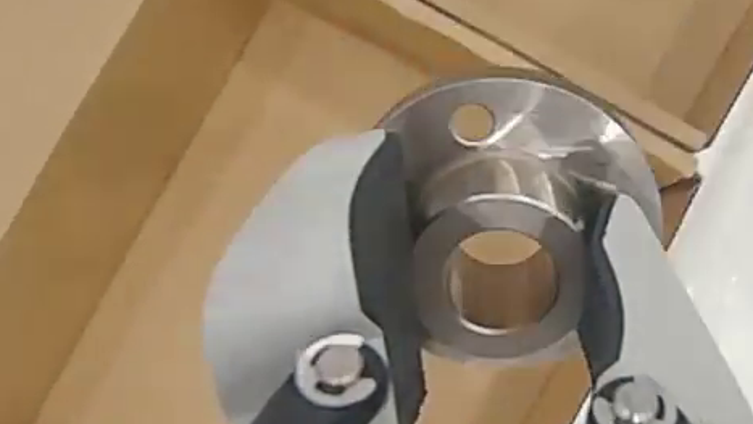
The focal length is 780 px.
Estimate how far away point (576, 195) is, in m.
0.126
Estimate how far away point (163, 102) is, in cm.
33.5
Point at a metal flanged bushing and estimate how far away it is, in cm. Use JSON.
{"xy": [516, 168], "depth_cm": 12.5}
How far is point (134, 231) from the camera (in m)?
0.357
